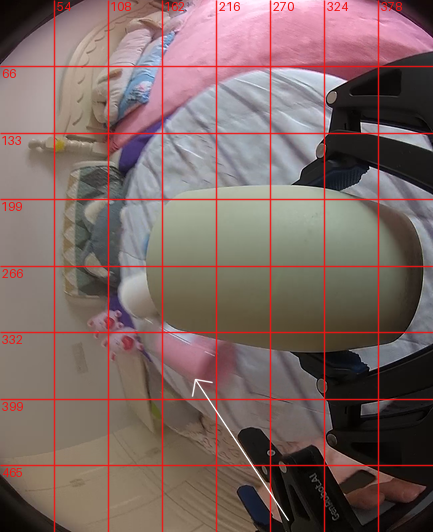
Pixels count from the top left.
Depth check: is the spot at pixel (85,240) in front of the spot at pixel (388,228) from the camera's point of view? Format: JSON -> {"result": false}
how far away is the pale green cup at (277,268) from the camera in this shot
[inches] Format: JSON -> {"result_in": 2.5}
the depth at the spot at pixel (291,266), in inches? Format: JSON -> {"result_in": 2.4}
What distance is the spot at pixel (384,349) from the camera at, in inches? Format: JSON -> {"result_in": 5.4}
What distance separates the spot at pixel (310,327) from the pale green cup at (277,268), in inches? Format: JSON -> {"result_in": 0.9}
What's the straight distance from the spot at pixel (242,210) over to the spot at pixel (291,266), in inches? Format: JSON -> {"result_in": 1.0}
